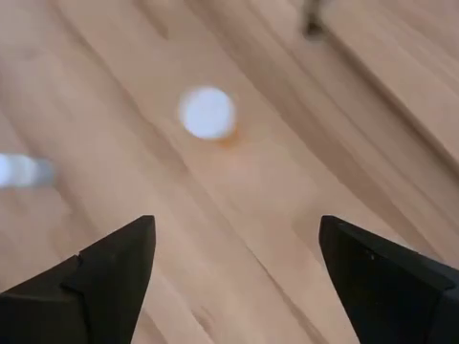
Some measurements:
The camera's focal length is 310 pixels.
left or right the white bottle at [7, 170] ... left
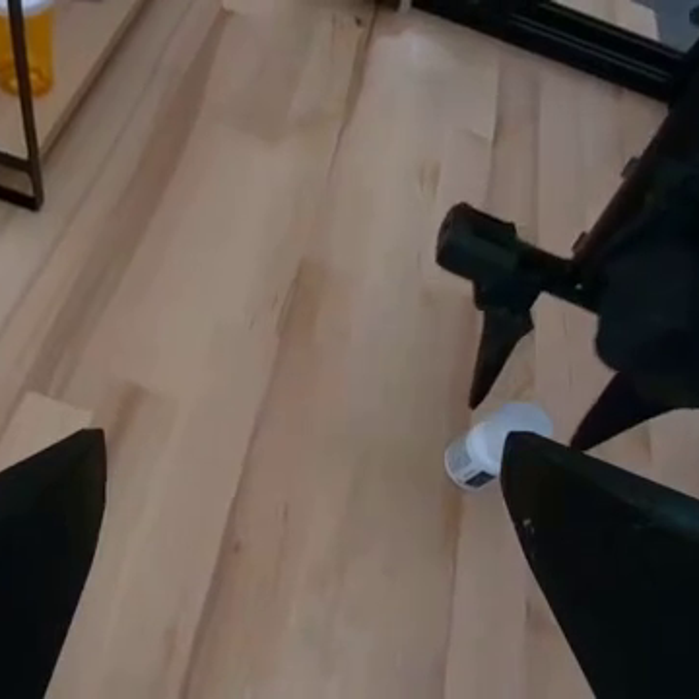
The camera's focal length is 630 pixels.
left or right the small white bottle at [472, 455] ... right
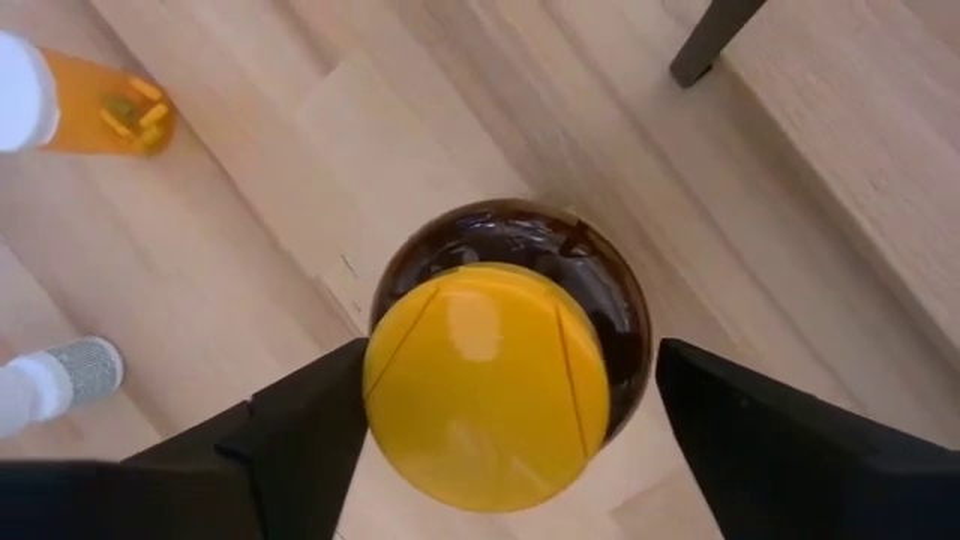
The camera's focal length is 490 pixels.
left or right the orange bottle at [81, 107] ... left
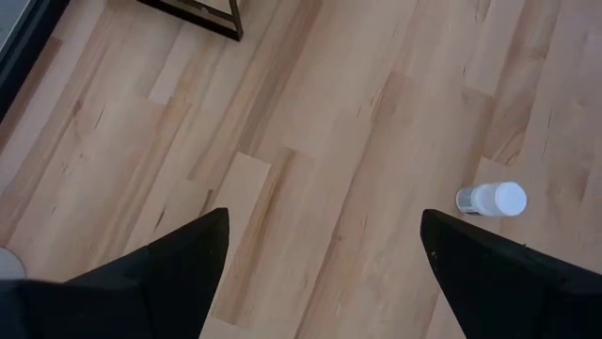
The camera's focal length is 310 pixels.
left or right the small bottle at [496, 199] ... right
